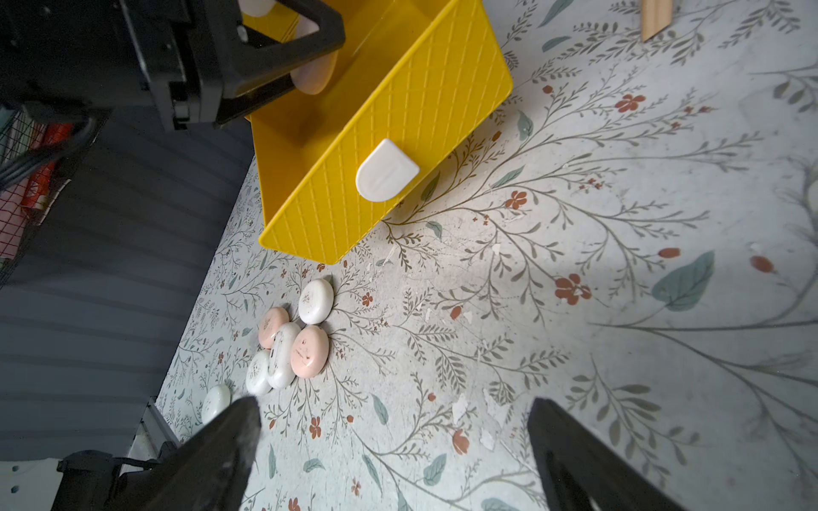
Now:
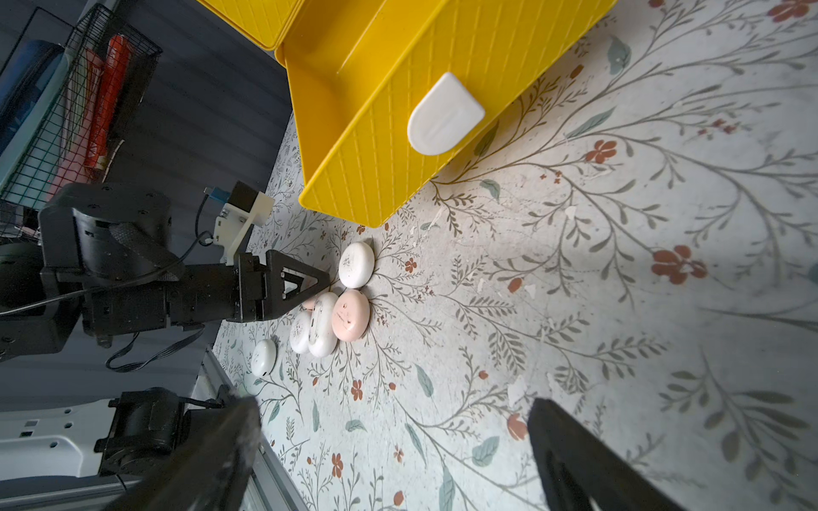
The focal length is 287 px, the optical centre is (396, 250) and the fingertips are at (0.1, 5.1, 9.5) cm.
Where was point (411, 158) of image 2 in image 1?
[361, 203]
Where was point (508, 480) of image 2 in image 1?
[454, 494]
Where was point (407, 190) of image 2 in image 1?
[359, 231]
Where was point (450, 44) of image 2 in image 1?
[387, 118]
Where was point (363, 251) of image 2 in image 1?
[322, 288]
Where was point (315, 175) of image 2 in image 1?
[275, 218]
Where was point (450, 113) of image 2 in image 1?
[391, 169]
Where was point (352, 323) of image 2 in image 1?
[311, 358]
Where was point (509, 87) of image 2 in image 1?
[438, 149]
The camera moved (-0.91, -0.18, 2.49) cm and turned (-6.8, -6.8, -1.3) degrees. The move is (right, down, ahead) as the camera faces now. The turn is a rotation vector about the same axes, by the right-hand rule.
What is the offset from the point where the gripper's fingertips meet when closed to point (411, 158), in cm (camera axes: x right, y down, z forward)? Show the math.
Same point in image 1: (361, 203)
Lens distortion: small
With the camera's turn undone = (361, 203) rotated by (6.8, 6.8, 1.3) degrees = (396, 167)
Disparity in x = 396 − 411 = -15 px
Pixels from centre = 396 − 396 = 0 px
Depth = (focal length × move right − pixels from centre × move ahead) / disparity = (287 × (-0.91) − 0 × 2.49) / (-15) = (-261.17 − 0) / (-15) = -261.17 / (-15) = 17.4 cm
Right of the camera ≈ 0.9 cm
Down from the camera ≈ -5.2 cm
Offset = (right, down, depth) − fingertips = (0.9, -5.2, 17.4) − (0.1, 5.1, 9.5) = (0.8, -10.3, 7.9) cm
Would the fingertips close on that exact spot? no
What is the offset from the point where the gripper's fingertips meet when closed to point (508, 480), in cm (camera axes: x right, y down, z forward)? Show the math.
Same point in image 1: (454, 494)
Lens distortion: small
With the camera's turn undone = (454, 494) rotated by (6.8, 6.8, 1.3) degrees = (479, 448)
Disparity in y = 448 − 480 = -32 px
Pixels from centre = 448 − 250 = 198 px
Depth = (focal length × move down − pixels from centre × move ahead) / disparity = (287 × (-0.18) − 198 × 2.49) / (-32) = (-51.66 − 493.02) / (-32) = -544.68 / (-32) = 17.0 cm
Right of the camera ≈ 6.7 cm
Down from the camera ≈ 12.7 cm
Offset = (right, down, depth) − fingertips = (6.7, 12.7, 17.0) − (0.1, 5.1, 9.5) = (6.6, 7.6, 7.5) cm
Would the fingertips close on that exact spot? no
